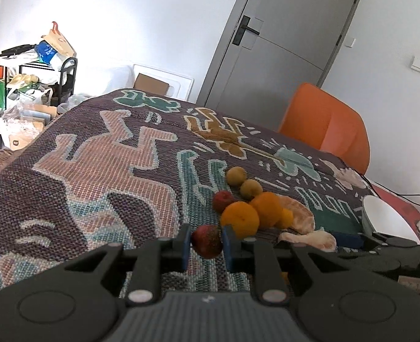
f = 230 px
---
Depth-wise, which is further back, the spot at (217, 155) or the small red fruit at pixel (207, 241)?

the spot at (217, 155)

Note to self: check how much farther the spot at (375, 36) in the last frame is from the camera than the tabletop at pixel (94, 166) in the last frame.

83 centimetres

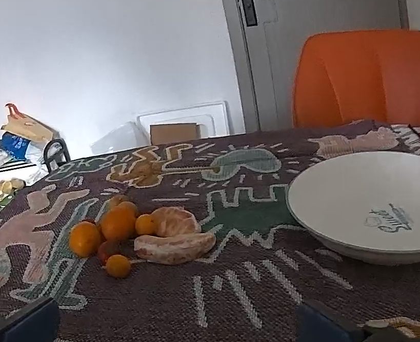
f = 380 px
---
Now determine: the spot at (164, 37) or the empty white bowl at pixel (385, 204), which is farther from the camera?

the spot at (164, 37)

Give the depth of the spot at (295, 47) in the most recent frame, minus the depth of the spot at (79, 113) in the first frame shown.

146 centimetres

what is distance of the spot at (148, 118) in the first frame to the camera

37 centimetres

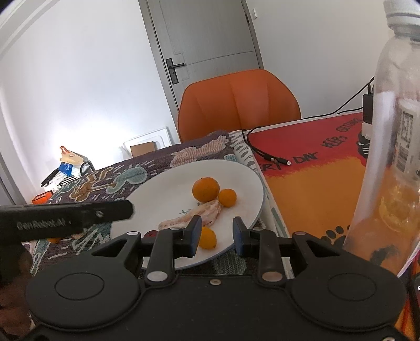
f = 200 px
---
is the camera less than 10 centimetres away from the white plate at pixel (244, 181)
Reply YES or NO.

NO

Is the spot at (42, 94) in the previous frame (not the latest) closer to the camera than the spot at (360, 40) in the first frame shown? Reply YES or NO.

NO

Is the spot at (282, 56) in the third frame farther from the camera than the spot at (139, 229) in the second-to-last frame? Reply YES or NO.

YES

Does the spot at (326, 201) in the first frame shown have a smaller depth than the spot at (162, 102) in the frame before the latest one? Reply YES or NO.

YES

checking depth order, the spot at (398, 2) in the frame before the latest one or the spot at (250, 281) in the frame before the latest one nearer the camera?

the spot at (250, 281) in the frame before the latest one

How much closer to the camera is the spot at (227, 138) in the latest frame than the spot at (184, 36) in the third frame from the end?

96 centimetres

